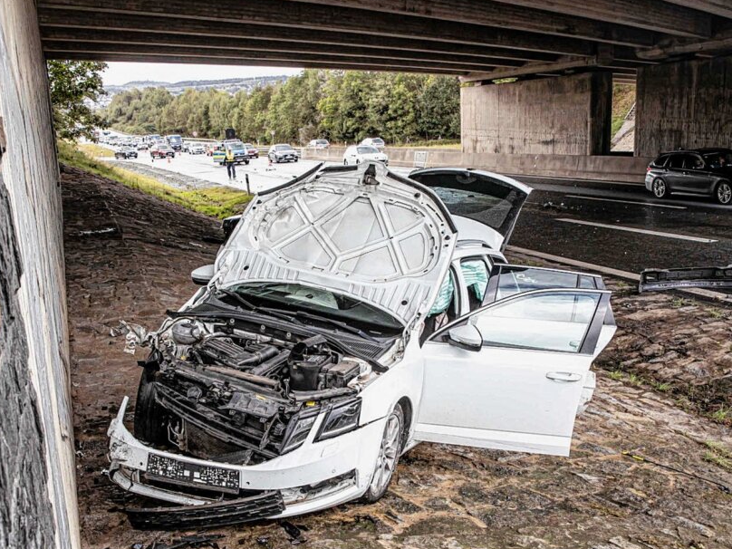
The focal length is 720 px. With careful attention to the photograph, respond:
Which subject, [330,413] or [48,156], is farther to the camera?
[48,156]

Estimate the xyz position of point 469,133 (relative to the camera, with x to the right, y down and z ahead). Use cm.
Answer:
(560, -758, 3849)

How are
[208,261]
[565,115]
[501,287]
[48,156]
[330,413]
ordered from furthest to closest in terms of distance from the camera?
[565,115], [208,261], [48,156], [501,287], [330,413]

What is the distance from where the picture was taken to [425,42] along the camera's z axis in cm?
2346

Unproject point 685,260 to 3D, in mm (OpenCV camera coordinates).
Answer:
(5727, -255, 12529)

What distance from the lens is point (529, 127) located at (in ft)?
114

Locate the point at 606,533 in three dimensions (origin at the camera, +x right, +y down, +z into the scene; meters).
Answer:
(1.55, 1.67, 4.49)

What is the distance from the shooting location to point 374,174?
6280mm

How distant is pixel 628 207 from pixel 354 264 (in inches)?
606

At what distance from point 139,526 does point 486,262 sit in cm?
385

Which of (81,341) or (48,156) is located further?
(48,156)

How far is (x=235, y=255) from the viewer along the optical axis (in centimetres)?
637

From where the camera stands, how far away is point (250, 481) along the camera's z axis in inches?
168

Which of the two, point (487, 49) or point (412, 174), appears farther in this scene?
point (487, 49)

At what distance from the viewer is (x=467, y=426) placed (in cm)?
530

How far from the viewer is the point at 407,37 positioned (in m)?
20.6

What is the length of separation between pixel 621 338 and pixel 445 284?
4.08 meters

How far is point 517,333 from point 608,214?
14.1m

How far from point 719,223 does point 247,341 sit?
14.2 metres

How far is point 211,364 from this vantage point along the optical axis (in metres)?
4.86

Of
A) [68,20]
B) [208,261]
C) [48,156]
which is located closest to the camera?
[48,156]

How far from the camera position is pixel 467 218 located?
7.73 meters

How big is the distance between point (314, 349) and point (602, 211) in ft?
51.7
